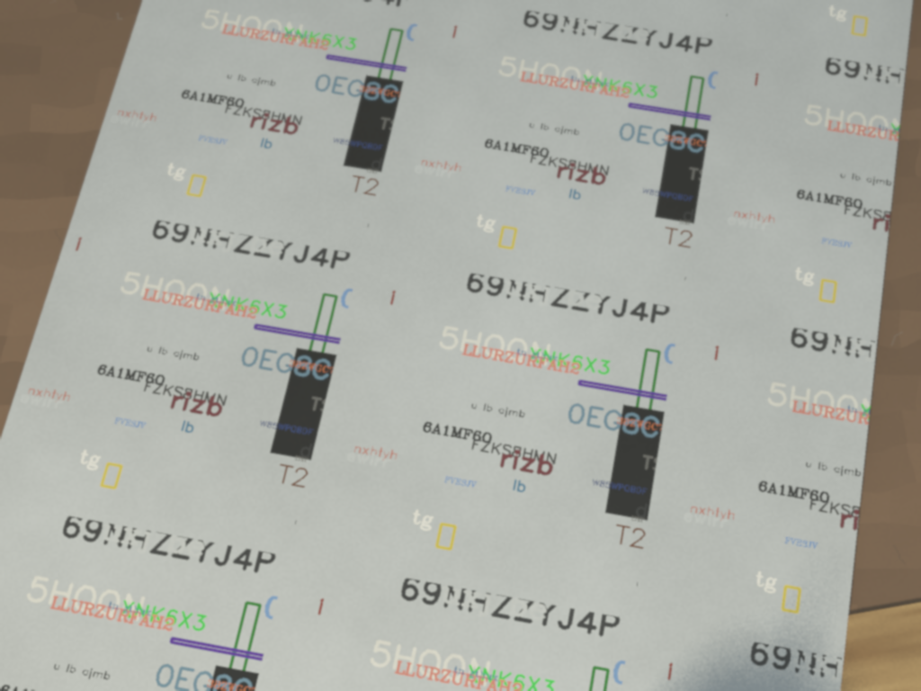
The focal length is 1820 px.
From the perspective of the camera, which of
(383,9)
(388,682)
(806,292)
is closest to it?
(388,682)

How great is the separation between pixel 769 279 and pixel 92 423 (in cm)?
17.5

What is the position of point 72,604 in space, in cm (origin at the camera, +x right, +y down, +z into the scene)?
(-9.2, 6.1, 43.3)

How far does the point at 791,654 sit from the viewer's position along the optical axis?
0.43m

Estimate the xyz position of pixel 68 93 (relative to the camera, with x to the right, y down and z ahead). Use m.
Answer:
(-0.106, -0.068, 0.495)

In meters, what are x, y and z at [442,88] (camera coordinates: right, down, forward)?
(-0.005, -0.070, 0.494)

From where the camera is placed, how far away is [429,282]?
1.539 ft

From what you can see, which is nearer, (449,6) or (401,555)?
(401,555)

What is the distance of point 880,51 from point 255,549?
0.22 meters

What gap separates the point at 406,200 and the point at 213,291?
0.184ft

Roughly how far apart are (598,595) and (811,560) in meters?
0.05

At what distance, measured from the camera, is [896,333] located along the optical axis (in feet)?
1.52

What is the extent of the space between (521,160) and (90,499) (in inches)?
5.63

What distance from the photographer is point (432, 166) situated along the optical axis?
0.48 meters

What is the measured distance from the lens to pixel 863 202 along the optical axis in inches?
18.85

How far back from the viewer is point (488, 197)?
48.0 cm

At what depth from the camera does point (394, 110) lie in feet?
1.61

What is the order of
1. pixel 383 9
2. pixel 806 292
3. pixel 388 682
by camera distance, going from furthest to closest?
1. pixel 383 9
2. pixel 806 292
3. pixel 388 682

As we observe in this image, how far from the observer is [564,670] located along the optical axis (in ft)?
1.40

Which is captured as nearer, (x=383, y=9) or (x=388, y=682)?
(x=388, y=682)

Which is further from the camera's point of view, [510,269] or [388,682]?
[510,269]

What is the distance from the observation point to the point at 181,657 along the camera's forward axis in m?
0.43

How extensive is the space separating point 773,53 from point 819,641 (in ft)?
0.54
